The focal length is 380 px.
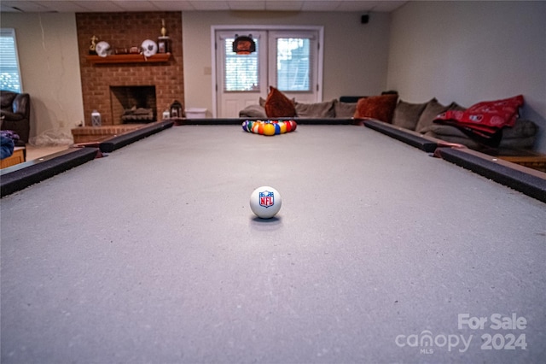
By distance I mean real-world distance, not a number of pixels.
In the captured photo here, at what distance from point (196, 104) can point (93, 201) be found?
6.01m

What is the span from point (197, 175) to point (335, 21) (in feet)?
19.9

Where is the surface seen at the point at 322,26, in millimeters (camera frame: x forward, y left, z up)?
(6691, -879, 2742)

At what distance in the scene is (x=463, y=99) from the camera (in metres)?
4.38

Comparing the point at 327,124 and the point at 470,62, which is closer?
the point at 327,124

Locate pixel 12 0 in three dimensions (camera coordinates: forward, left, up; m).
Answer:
(5.64, 3.87, 2.69)

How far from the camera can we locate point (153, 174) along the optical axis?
4.93 ft

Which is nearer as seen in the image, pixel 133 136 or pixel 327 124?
pixel 133 136

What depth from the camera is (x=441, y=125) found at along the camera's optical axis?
12.0ft

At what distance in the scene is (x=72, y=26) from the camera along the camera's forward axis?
6664 mm

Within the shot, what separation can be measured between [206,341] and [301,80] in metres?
6.75

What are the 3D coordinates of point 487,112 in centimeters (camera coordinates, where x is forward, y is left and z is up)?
(334, -189, 61)

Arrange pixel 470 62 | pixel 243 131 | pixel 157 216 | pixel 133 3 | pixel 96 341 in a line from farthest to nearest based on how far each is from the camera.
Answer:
pixel 133 3 → pixel 470 62 → pixel 243 131 → pixel 157 216 → pixel 96 341

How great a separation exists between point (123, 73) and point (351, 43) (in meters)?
4.11

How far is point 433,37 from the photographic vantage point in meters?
5.16

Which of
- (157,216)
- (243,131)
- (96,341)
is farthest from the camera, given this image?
(243,131)

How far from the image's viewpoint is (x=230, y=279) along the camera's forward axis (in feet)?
2.18

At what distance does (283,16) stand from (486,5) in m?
3.51

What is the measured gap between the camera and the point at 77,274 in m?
0.69

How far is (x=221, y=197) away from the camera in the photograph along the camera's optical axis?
1188 mm

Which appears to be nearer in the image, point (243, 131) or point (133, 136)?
point (133, 136)

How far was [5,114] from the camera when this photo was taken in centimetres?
631

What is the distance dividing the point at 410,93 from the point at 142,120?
478cm
